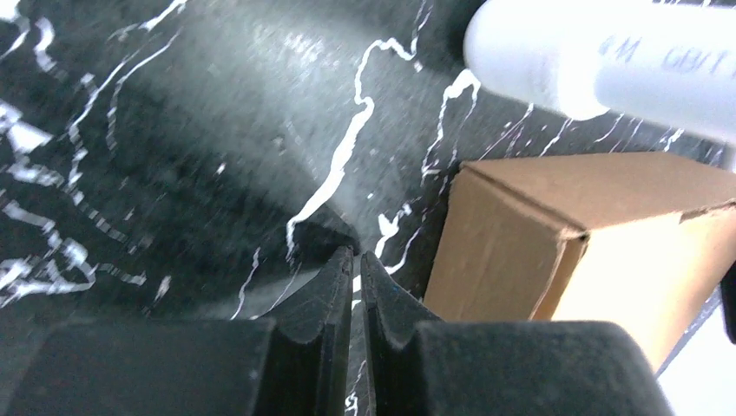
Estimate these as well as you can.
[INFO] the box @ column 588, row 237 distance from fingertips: 3.2 in
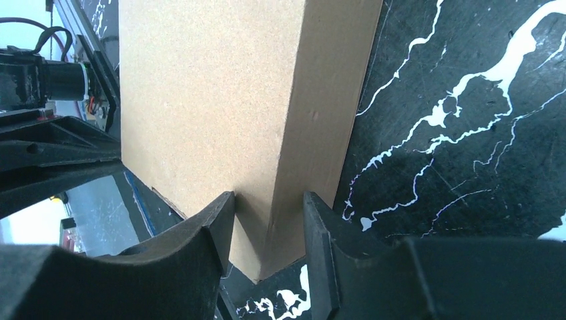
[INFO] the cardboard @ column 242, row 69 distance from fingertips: 2.5 in
